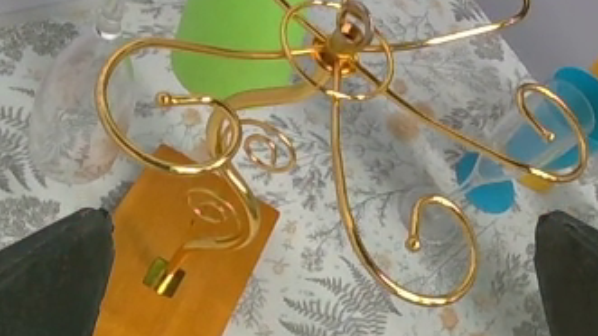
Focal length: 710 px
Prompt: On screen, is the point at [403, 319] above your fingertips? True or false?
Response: False.

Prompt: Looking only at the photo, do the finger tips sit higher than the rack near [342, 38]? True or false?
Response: False.

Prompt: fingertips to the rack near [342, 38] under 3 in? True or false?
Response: False.

